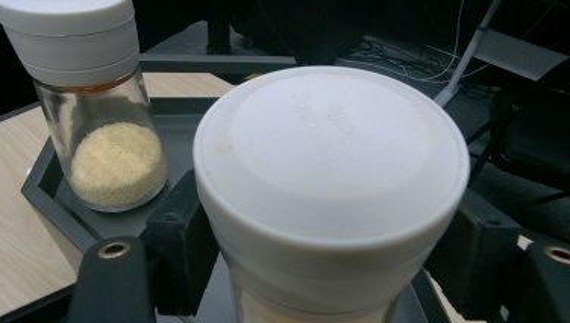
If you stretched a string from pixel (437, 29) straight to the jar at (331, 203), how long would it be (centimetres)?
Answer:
268.0 cm.
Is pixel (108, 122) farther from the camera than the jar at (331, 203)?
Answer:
Yes.
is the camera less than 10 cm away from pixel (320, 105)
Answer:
Yes.
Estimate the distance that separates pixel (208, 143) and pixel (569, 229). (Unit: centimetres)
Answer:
177.1 cm.
